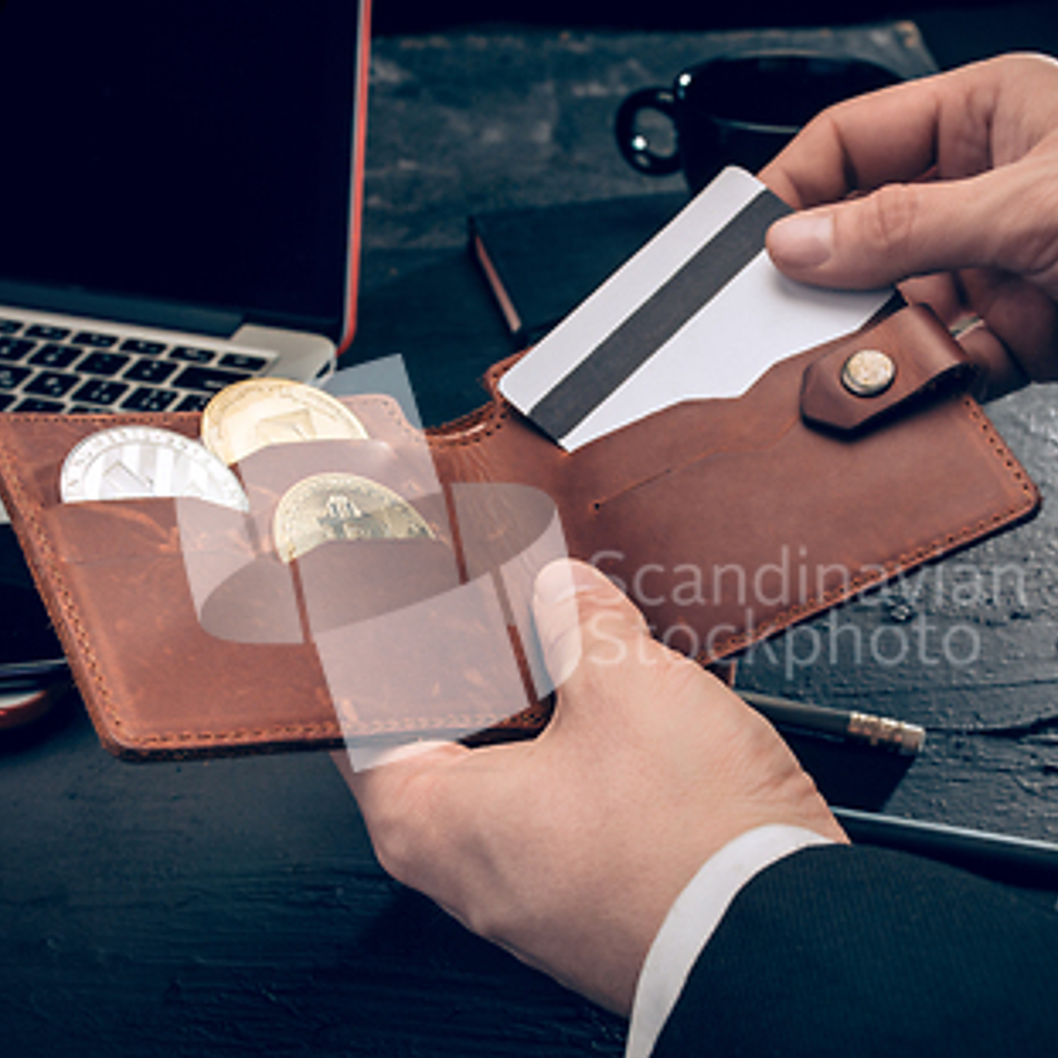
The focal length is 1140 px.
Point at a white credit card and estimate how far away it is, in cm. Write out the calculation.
Position in the image: (682, 321)
Edge pixels: (522, 409), (889, 290)
Size in the image = sqrt((889 - 522)**2 + (409 - 290)**2) = 386 px
True size ~ 9.0 cm
Depth = focal length * true size / size in the image = 1140 * 9.0 / 386 = 26.6 cm
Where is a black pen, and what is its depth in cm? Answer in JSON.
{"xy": [964, 848], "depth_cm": 23.1}
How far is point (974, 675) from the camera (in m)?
0.275
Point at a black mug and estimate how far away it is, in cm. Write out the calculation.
Position in the image: (739, 110)
Edge pixels: (620, 147), (893, 73)
Size in the image = sqrt((893 - 620)**2 + (147 - 73)**2) = 283 px
True size ~ 8.5 cm
Depth = focal length * true size / size in the image = 1140 * 8.5 / 283 = 34.2 cm
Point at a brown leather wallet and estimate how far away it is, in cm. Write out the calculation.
Position in the image: (498, 518)
Edge pixels: (59, 631), (1008, 457)
Size in the image = sqrt((1008 - 59)**2 + (631 - 457)**2) = 965 px
True size ~ 20.0 cm
Depth = focal length * true size / size in the image = 1140 * 20.0 / 965 = 23.6 cm
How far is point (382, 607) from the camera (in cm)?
22.0
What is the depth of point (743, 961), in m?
0.182
